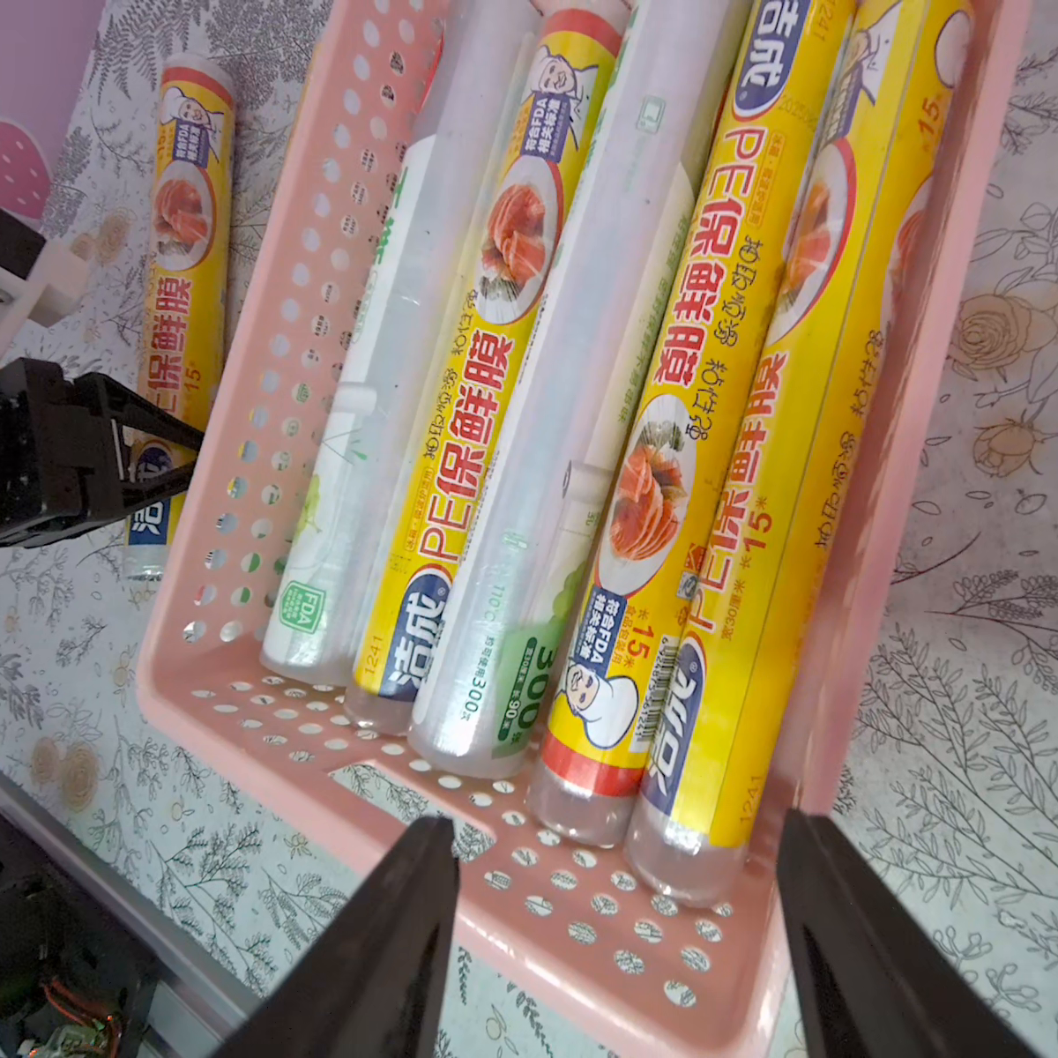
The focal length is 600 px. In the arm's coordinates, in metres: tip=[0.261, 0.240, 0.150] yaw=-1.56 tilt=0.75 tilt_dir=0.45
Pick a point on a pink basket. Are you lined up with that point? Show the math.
Pink basket: pixel (660, 975)
Where the gripper would land if lowered straight down: (734, 756)
Gap right in the picture ≈ -0.018 m
Gap up in the picture ≈ -0.051 m
Picture right, in the arm's axes = (cos(yaw), sin(yaw)) = (cos(-1.56), sin(-1.56)) = (0.011, -1.000)
Picture up, in the arm's axes = (-sin(yaw), cos(yaw)) = (1.000, 0.011)
Move = gap right · picture right + gap up · picture up = -0.018 · (0.011, -1.000) + (-0.051) · (1.000, 0.011) = (-0.051, 0.017) m
Target = tip + move = (0.261, 0.240) + (-0.051, 0.017) = (0.210, 0.257) m
Distance to move = √((-0.051)² + 0.017²) = 0.054 m
Lined up (within 0.02 m)? 0.054 ≥ 0.02, so no
